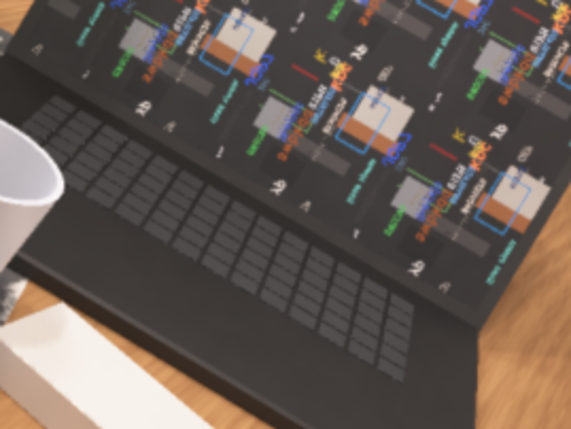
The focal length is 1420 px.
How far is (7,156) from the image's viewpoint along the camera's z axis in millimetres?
661

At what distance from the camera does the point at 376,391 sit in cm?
79.2

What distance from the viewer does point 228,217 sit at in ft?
2.898

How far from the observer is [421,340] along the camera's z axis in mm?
882
